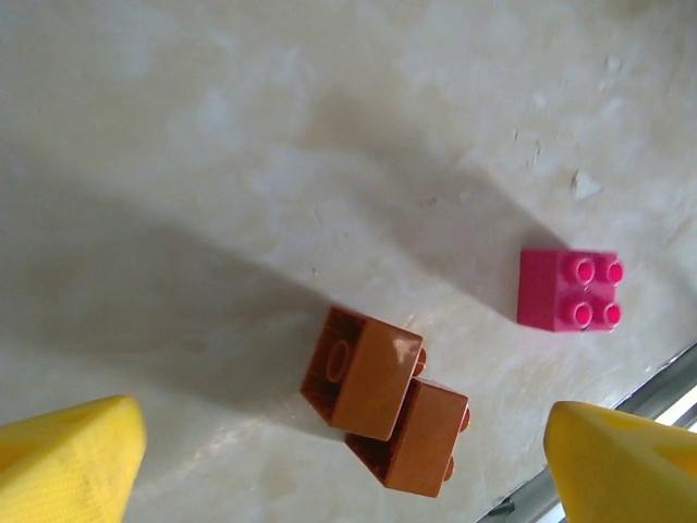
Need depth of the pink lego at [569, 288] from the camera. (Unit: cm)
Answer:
15.9 cm
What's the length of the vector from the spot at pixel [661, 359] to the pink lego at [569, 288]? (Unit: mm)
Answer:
94 mm
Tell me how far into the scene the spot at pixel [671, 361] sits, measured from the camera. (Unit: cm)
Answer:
21.0 cm
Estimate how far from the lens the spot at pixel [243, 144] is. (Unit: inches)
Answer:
5.3 in
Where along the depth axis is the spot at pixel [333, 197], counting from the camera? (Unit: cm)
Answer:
14.7 cm
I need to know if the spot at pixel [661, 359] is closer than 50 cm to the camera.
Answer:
yes
